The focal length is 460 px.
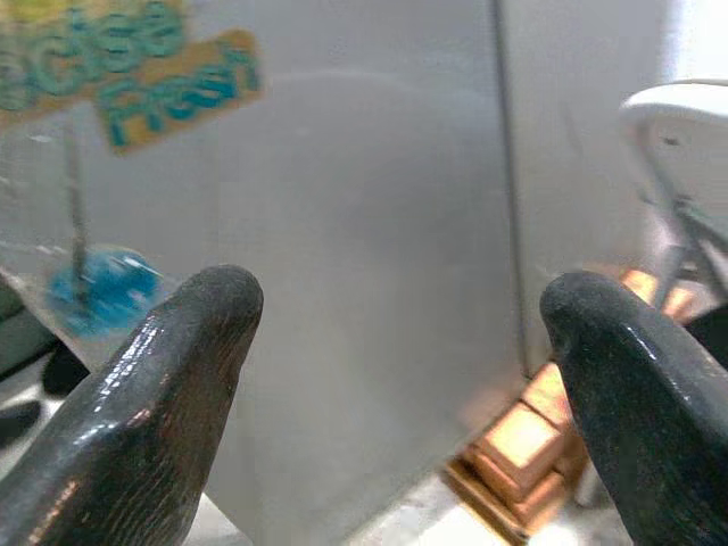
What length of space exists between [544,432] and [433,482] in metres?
0.286

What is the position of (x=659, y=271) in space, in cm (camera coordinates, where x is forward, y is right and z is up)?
(52.4, 34.6, -0.3)

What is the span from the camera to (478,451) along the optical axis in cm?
79.4

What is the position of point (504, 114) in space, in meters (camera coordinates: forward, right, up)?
(0.493, 0.156, 0.166)

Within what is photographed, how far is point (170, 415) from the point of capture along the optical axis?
0.203 feet

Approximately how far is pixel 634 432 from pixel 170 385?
6.9cm

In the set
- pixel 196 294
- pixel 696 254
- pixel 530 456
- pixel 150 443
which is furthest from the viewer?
pixel 530 456

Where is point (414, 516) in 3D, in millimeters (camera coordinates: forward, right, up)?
(874, 106, -476)

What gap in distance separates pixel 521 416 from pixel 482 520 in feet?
0.750

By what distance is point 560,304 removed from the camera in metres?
0.090

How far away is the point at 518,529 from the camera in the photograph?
760 mm

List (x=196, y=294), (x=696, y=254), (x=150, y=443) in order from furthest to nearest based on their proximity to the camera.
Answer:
(x=696, y=254) → (x=196, y=294) → (x=150, y=443)

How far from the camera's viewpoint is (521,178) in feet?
1.794

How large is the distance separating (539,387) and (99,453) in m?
0.807

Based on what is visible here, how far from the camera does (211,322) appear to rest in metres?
0.075

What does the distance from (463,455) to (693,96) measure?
28.15 inches

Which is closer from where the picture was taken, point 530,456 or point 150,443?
point 150,443

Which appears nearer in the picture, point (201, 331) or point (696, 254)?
point (201, 331)

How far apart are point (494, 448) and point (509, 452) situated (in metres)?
0.027

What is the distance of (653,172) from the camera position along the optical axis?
399 mm

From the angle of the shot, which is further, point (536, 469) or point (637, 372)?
point (536, 469)

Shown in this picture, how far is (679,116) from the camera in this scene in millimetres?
318

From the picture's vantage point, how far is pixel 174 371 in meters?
0.064
